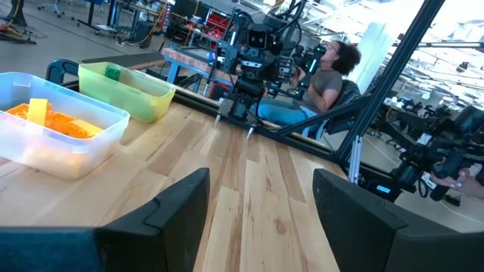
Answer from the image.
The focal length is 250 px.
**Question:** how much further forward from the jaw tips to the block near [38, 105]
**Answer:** 24.1 cm.

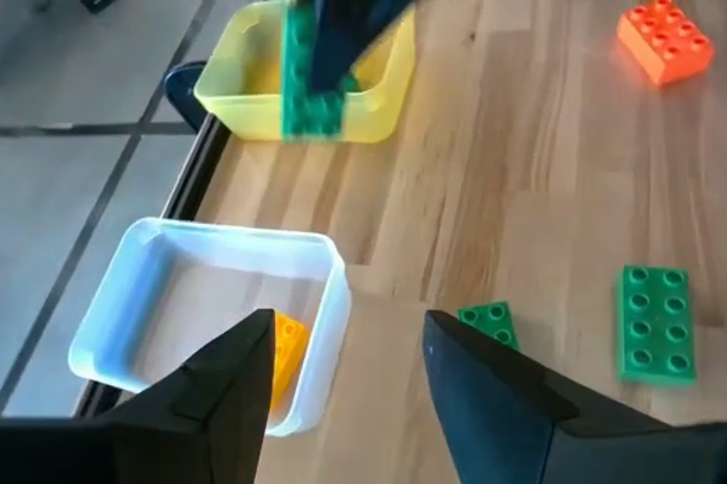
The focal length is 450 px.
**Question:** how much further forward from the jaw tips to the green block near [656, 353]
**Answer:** 10.8 cm.

